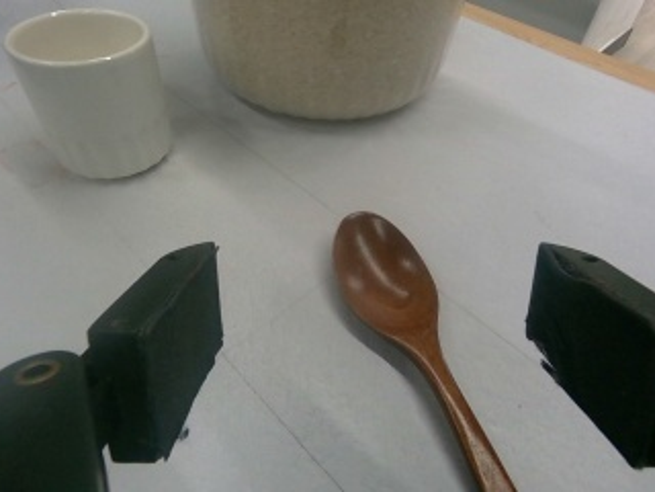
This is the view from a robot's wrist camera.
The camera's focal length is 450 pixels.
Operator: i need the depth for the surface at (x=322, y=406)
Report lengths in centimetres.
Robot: Close to 16.9 centimetres.
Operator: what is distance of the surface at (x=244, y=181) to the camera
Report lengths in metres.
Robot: It's about 0.252 metres away.
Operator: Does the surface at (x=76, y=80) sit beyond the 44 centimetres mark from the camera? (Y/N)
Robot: N
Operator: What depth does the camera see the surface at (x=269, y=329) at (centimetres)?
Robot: It's 19.0 centimetres away.
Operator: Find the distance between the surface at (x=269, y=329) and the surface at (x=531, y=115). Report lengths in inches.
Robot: Straight line: 9.9 inches.
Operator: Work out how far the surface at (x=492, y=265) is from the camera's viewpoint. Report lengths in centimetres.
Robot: The depth is 22.1 centimetres.
